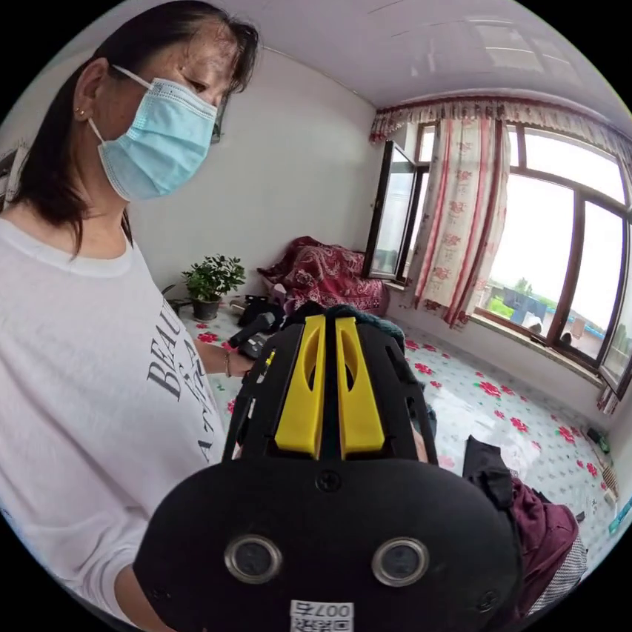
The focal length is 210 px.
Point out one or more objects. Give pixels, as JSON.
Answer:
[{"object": "green shirt", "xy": [367, 320]}]

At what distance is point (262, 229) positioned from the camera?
1792 mm

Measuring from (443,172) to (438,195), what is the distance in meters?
0.29

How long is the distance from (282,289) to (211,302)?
641 mm

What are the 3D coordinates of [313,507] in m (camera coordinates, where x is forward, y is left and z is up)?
(0.037, 0.001, -0.046)

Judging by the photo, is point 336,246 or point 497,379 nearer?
point 497,379

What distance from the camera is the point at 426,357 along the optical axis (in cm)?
158.7

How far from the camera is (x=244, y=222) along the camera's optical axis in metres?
1.66

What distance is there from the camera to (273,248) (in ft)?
6.31

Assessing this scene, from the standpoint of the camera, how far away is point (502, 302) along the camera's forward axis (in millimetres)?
1686

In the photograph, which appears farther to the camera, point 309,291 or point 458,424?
point 309,291

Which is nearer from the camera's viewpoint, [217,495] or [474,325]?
[217,495]

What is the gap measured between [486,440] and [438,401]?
0.38m

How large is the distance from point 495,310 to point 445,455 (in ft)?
6.11

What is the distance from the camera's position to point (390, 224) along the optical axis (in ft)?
6.81

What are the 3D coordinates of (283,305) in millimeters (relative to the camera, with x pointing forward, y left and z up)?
(1737, 276, 88)

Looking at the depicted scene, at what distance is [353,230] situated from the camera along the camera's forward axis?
238.3cm

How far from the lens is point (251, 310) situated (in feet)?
5.15
